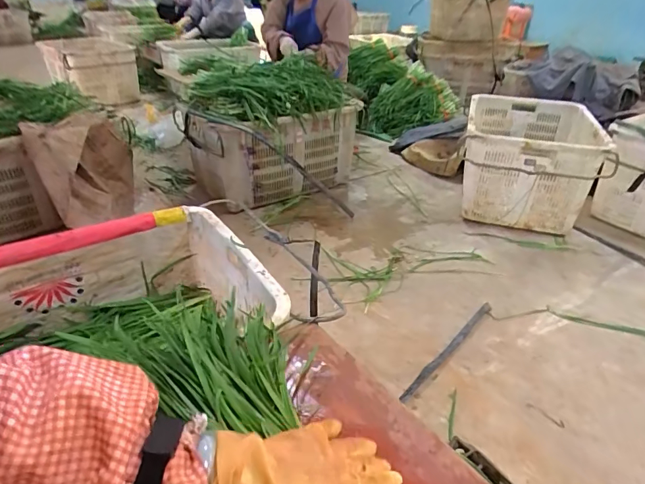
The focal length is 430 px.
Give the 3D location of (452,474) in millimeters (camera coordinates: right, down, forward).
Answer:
(140, 251, 463)

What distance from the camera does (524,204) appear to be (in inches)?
62.35

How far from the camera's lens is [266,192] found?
178.8cm

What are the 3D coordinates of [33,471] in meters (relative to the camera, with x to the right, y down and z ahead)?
(-0.171, 0.136, 0.255)

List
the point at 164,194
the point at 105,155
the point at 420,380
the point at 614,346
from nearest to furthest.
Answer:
1. the point at 420,380
2. the point at 614,346
3. the point at 105,155
4. the point at 164,194

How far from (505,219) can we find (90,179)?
156.2 cm

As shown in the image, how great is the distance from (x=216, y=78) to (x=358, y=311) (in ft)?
3.752

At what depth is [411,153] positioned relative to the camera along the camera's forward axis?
7.039 ft

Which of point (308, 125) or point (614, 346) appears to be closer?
point (614, 346)

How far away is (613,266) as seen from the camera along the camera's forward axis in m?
1.473

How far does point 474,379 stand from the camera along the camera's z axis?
103.4 cm

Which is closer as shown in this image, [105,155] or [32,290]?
[32,290]

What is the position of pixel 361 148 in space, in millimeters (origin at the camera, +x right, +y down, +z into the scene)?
(205, -497, 2291)

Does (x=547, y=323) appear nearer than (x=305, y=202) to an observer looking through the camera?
Yes

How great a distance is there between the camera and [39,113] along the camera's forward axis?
1.609m

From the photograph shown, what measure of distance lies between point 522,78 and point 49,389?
2.659 m

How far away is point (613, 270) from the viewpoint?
1456mm

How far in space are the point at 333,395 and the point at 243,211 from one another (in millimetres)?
1260

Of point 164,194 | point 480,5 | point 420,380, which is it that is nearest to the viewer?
point 420,380

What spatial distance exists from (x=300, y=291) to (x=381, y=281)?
0.263 meters

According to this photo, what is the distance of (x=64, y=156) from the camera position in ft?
4.796

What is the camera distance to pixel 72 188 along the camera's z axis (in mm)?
1499

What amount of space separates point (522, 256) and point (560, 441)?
72.6 cm
